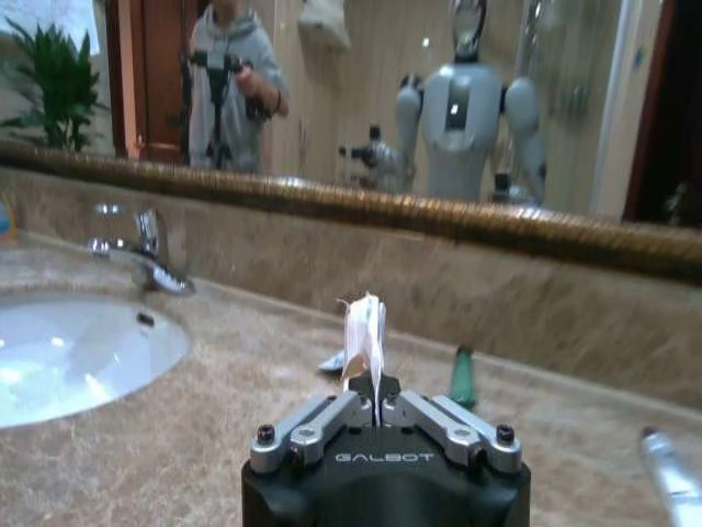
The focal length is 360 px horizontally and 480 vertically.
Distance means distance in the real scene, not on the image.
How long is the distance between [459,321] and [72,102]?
4.264 feet

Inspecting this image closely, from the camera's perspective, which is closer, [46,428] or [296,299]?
[46,428]

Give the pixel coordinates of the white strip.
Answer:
(364, 335)

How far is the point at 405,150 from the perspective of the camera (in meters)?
1.458

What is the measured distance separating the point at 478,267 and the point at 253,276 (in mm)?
421

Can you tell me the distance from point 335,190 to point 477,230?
239mm

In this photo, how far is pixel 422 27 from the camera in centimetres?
275.7

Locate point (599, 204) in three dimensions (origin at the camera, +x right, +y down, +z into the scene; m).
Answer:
(1.236, -0.251, 1.791)

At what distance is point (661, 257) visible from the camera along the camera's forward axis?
45.9cm

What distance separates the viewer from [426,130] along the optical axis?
1368 mm

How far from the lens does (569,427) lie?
425 mm

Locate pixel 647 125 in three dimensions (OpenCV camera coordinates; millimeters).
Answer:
(1105, -411, 1336)

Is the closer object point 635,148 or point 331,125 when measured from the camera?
point 635,148

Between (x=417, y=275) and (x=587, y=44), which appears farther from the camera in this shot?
(x=587, y=44)

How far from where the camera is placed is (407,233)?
0.587m

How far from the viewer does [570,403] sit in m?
0.470

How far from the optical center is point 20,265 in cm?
75.2

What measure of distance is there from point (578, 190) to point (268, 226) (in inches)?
81.81
